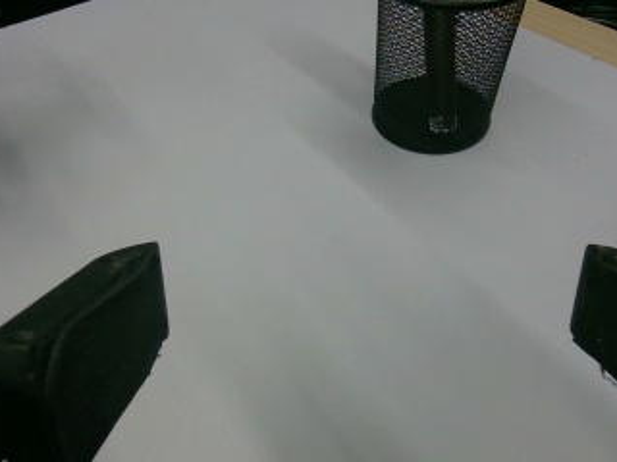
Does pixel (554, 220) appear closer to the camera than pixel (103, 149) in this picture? Yes.
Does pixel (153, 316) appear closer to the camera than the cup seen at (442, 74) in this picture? Yes.
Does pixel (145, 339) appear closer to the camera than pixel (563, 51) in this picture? Yes.
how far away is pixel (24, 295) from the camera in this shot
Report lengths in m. 0.233
